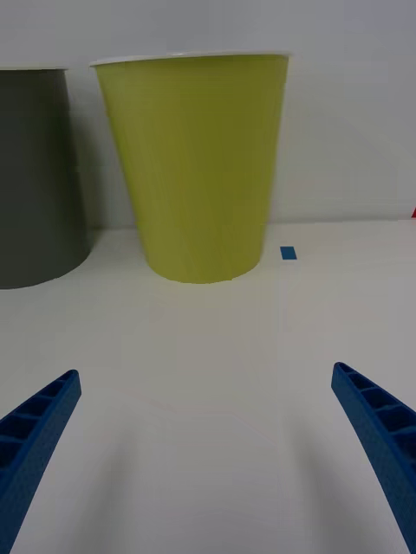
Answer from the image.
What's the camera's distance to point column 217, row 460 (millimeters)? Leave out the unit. 219
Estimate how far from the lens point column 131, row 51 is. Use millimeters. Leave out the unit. 424
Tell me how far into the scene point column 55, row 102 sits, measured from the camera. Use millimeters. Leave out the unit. 355
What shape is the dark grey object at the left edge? A tapered cylinder, narrower at the bottom.
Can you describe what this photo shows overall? Two cup-like containers, one yellow-green and one dark grey, stand on a white surface in front of a pale wall. A small blue square lies on the surface to the right of the yellow-green one. The blue fingers of a gripper reach in from the lower left and lower right.
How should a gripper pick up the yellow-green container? Grip its sides gently, keeping it upright.
